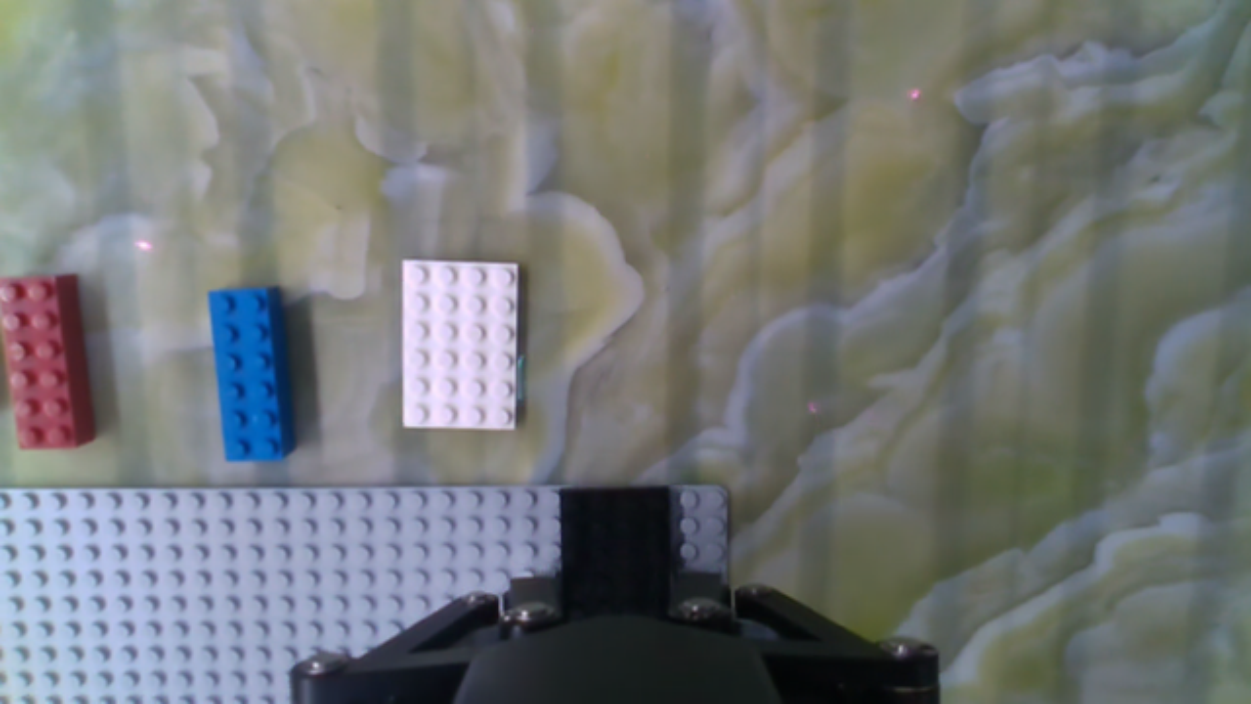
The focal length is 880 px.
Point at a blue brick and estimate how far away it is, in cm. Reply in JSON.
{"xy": [249, 372], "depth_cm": 24.2}
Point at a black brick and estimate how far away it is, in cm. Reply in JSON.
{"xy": [616, 544], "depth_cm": 24.2}
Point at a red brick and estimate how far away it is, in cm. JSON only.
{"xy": [42, 360], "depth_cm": 24.1}
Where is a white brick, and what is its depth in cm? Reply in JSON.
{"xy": [464, 343], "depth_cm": 24.8}
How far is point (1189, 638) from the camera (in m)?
0.271
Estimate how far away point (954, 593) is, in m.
0.267
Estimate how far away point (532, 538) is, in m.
0.260
